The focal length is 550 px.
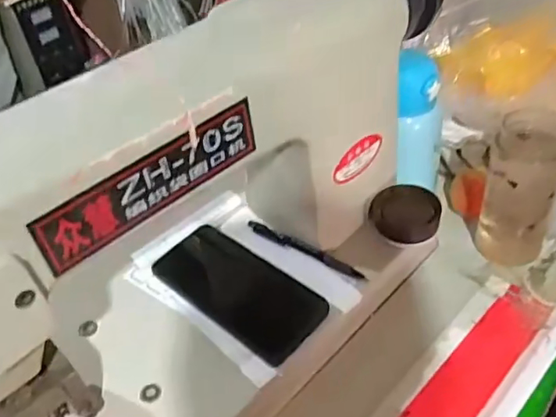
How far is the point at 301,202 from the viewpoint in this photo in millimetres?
513

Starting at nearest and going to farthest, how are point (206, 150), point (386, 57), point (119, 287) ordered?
point (206, 150)
point (386, 57)
point (119, 287)

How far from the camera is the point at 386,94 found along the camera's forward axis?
507 millimetres

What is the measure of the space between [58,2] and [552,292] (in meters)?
1.48

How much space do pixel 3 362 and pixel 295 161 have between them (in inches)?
10.75

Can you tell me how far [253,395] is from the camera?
17.50 inches

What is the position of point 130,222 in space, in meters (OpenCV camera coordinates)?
(-0.095, 0.009, 0.355)

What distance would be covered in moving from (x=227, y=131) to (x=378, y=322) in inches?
10.36

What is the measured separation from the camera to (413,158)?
0.61m

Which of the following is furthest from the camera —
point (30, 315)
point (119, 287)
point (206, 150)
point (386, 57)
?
point (119, 287)

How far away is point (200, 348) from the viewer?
1.560 feet

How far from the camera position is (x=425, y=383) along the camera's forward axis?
0.49 m

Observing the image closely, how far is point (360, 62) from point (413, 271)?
22.7 cm

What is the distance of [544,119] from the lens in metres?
0.50

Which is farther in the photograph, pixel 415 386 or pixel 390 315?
pixel 390 315

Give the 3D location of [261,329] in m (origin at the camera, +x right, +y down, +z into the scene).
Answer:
(-0.017, 0.121, 0.553)

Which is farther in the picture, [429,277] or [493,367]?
[429,277]

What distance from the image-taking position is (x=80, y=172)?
314mm

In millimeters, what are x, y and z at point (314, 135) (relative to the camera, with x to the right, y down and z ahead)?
(31, -62, 465)

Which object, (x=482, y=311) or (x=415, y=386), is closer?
(x=415, y=386)

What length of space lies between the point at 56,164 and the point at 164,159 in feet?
0.23

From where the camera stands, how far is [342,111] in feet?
1.55
